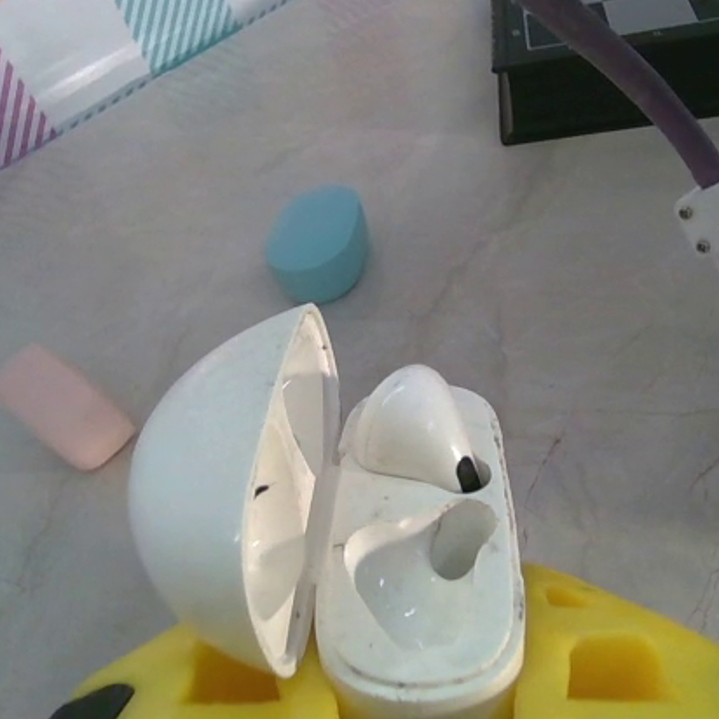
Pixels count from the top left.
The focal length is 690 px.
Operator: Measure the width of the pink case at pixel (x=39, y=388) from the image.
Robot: 25 mm
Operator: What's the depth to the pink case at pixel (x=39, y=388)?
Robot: 245 mm
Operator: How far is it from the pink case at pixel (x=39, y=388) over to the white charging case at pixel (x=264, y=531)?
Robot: 219 mm
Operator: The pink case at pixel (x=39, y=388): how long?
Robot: 53 mm
